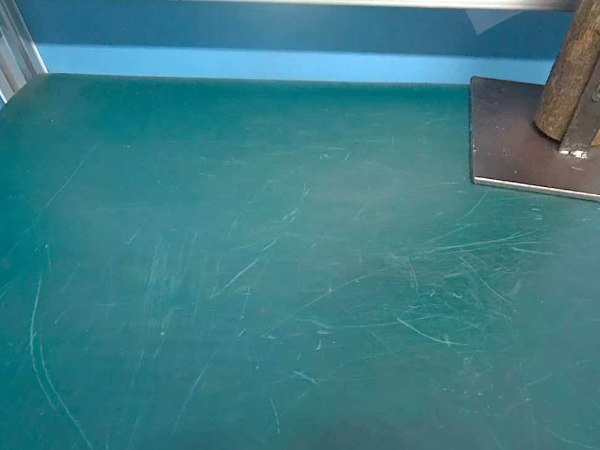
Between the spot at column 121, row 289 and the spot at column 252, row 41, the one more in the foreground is the spot at column 121, row 289.
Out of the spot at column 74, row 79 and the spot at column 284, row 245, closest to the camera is the spot at column 284, row 245.
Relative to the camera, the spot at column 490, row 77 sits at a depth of 0.35 meters.
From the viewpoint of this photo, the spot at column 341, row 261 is 0.22 meters away.
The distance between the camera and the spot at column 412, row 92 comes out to 0.34 meters.
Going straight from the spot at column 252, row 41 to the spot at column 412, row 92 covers 0.15 meters.
